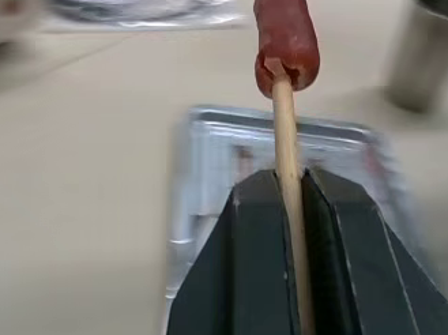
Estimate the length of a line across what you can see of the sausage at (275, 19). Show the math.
Physical size ≈ 1.4 cm
Edges: (256, 20), (311, 18)
Apparent size = √((311 - 256)² + (20 - 18)²) = 55 px
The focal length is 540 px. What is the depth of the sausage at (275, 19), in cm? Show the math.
Depth = focal length · physical size / apparent size = 540 · 1.4 / 55 = 13.7 cm
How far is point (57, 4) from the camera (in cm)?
42.3
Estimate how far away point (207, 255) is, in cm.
7.3
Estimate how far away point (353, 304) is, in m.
0.062
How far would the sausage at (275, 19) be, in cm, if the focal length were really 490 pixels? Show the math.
Depth = focal length · physical size / apparent size = 490 · 1.4 / 55 = 12.5 cm
